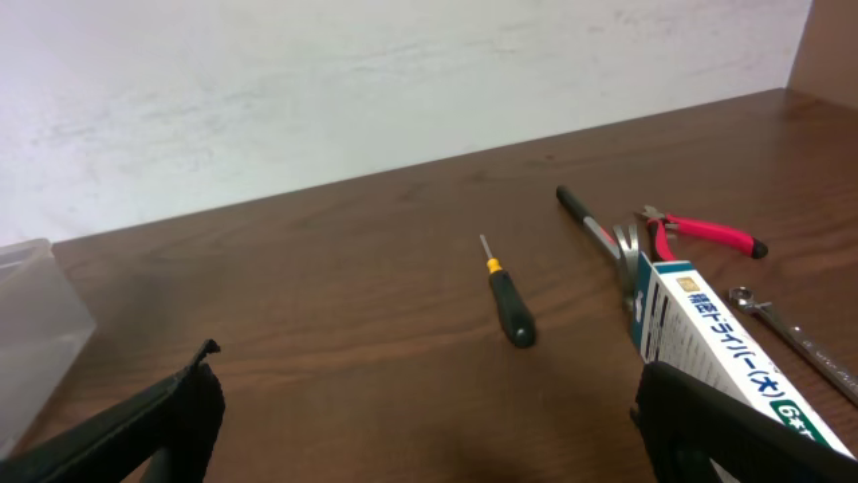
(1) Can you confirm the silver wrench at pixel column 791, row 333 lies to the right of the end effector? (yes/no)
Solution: Yes
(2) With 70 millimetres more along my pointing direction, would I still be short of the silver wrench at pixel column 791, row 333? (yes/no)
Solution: Yes
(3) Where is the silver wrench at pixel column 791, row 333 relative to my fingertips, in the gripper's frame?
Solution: 231 millimetres to the right, 96 millimetres down, 154 millimetres forward
